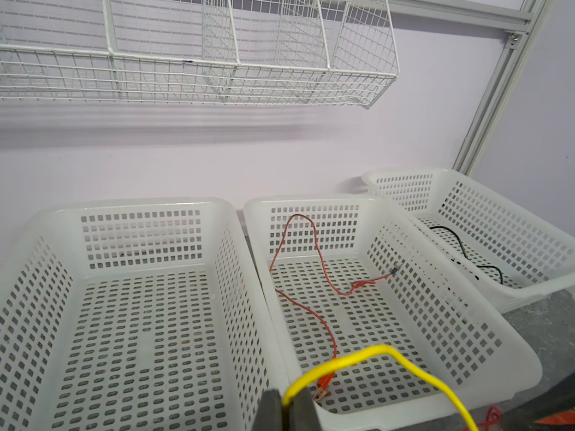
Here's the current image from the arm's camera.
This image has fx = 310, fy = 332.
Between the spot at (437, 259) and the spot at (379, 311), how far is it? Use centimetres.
~11.3 cm
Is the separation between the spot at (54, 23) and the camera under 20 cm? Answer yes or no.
No
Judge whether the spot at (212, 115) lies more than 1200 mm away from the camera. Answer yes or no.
No
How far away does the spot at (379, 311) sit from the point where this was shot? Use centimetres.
~47.8 cm
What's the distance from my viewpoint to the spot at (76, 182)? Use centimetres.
~46.6 cm
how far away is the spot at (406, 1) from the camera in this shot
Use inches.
~20.5 in
